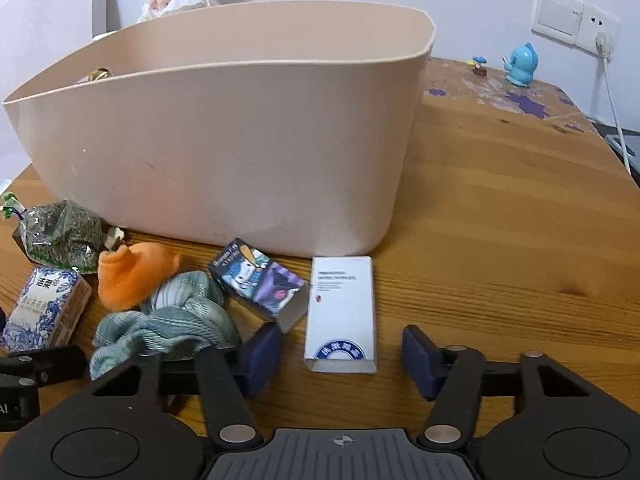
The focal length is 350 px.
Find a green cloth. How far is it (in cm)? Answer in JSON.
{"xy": [182, 317], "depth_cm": 13.0}
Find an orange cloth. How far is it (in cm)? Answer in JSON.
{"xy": [131, 273], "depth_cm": 14.2}
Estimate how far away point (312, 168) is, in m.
0.140
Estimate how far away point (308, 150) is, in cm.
13.3
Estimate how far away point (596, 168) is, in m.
0.297
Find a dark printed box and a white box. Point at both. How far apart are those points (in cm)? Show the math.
Dark printed box: pixel (247, 275), depth ≈ 16.5 cm
White box: pixel (340, 329), depth ≈ 15.6 cm
Gap in the image plane ≈ 5.1 cm
Depth gap = 16.5 - 15.6 = 0.9 cm
Total distance = √(gap in the image plane² + depth gap²) = √(5.1² + 0.9²) = 5.2 cm
